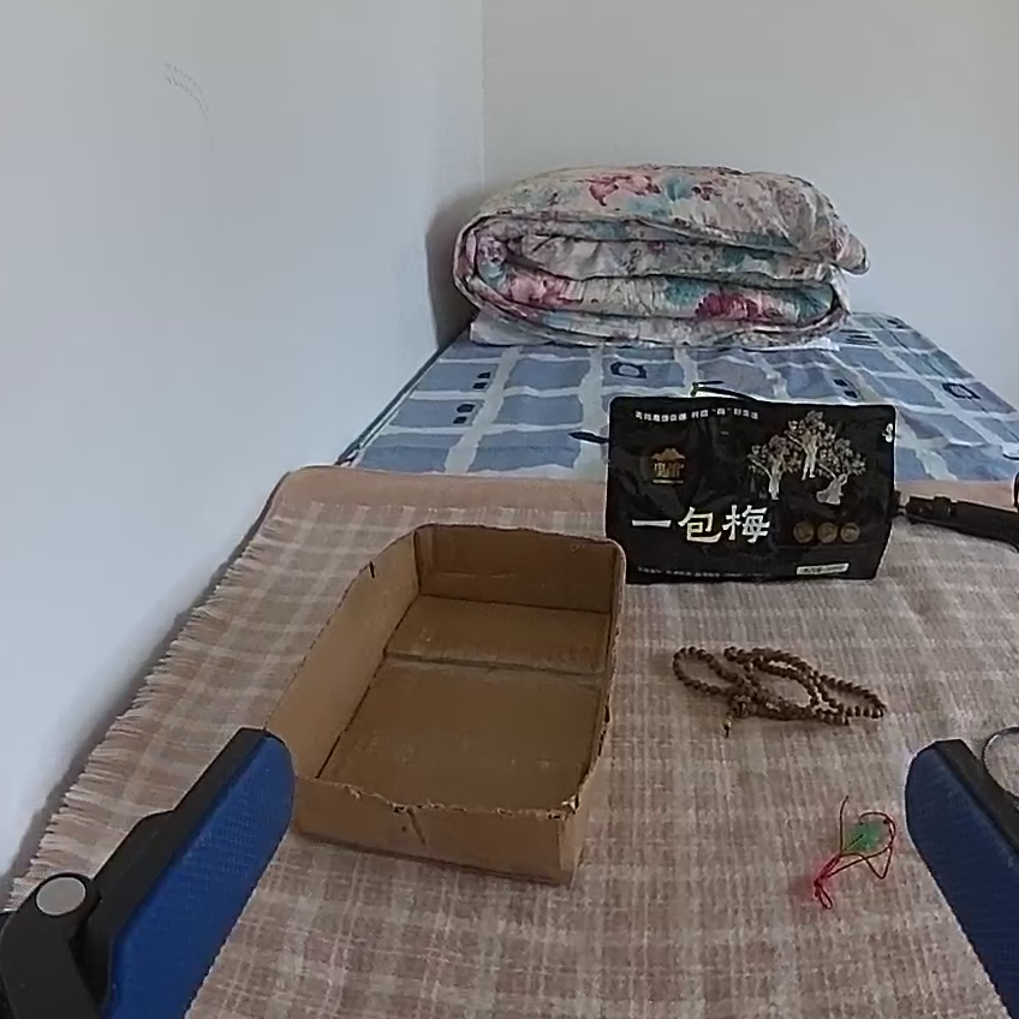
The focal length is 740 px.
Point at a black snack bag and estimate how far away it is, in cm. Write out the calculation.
Position in the image: (717, 484)
Endpoints: (750, 398), (750, 579)
Apparent size = 579 - 398 = 181 px
Real size: about 14.7 cm
Depth = focal length * real size / apparent size = 740 * 14.7 / 181 = 60.1 cm
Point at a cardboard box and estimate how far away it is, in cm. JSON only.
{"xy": [444, 717], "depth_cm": 45.2}
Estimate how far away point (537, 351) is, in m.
1.29
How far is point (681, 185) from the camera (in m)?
1.20
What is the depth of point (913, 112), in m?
1.48
